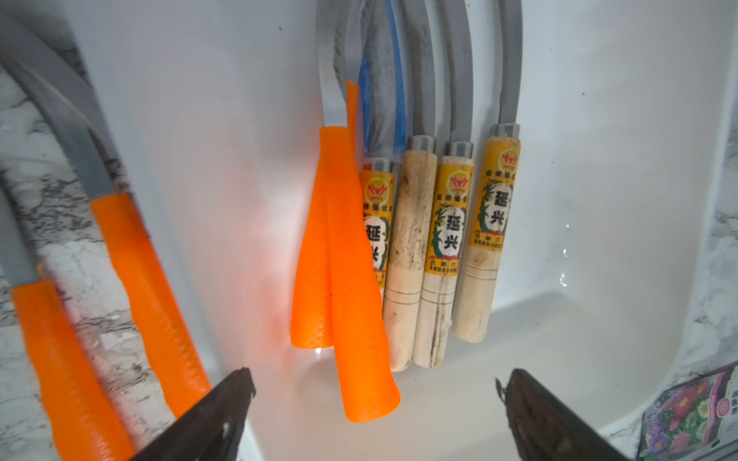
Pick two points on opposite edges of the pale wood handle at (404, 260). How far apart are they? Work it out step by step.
Real size ≈ 2.1 cm
Edges: (388, 258), (424, 263)
Apparent size = √((424 − 388)² + (263 − 258)²) = 36 px
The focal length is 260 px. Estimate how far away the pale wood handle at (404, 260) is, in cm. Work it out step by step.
Distance = focal length × real size ÷ apparent size = 260 × 2.1 ÷ 36 = 15.2 cm
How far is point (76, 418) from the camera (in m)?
0.142
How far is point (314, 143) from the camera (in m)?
0.147
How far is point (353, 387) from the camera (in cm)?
13.0
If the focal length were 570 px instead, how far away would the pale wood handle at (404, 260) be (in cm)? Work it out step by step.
Distance = focal length × real size ÷ apparent size = 570 × 2.1 ÷ 36 = 33.2 cm
